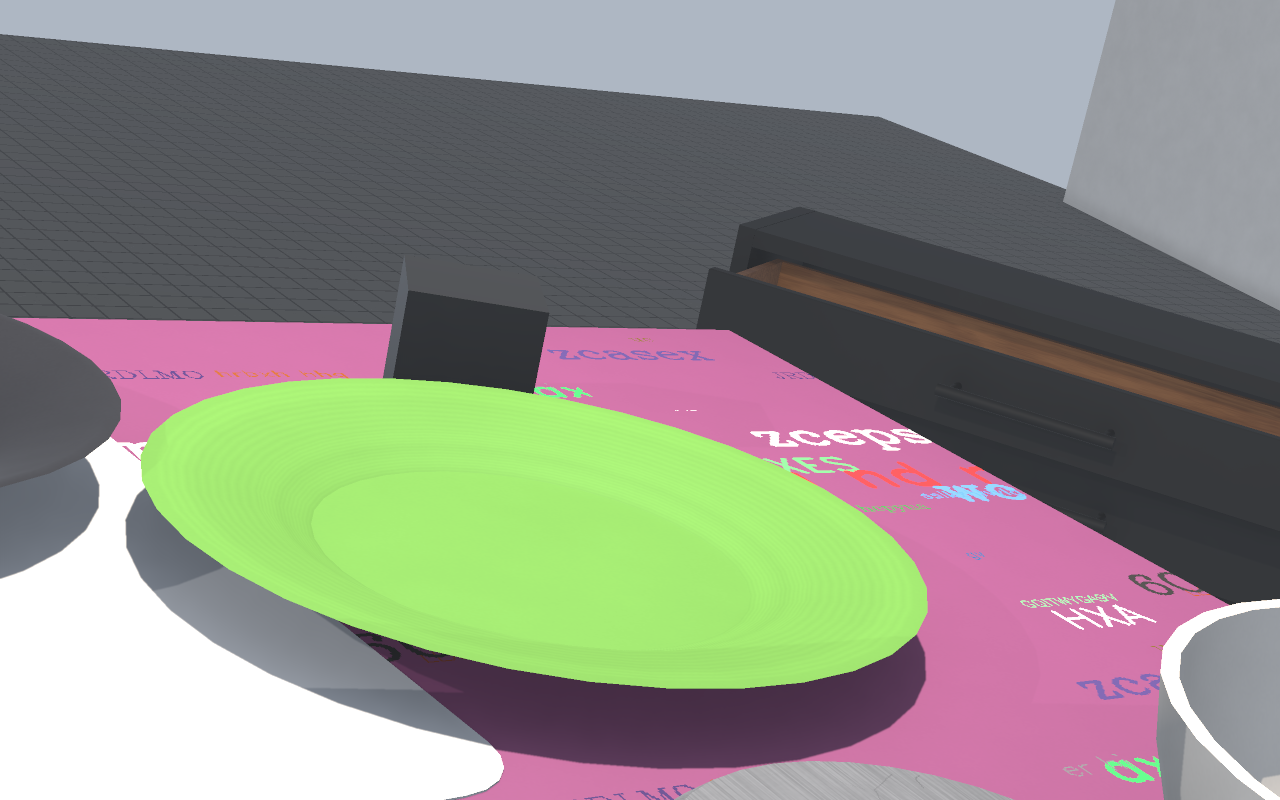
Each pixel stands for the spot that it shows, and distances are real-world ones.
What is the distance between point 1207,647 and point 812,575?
12.3 centimetres

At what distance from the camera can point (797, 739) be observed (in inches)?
16.70

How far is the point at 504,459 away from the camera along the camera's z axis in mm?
527

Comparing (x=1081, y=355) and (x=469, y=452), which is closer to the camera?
(x=469, y=452)

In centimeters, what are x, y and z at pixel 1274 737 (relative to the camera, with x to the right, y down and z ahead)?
(11.3, 6.0, 39.1)

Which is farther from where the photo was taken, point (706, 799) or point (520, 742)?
point (520, 742)

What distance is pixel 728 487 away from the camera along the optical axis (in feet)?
1.725

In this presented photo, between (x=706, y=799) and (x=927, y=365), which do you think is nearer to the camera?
(x=706, y=799)

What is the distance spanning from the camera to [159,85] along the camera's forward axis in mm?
4775

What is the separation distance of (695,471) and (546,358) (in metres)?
0.121

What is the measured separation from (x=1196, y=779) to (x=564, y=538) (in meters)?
0.195

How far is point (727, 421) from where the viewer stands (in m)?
0.618

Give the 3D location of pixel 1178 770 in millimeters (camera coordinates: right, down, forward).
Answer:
(82, 56, 333)

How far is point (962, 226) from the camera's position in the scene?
5096 millimetres

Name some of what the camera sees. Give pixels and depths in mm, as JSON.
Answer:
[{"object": "cube", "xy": [466, 326], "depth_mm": 549}]

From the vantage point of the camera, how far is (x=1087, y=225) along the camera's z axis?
5.453 m

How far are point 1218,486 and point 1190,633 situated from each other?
4.980 ft

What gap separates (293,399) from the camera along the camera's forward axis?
1.694 feet
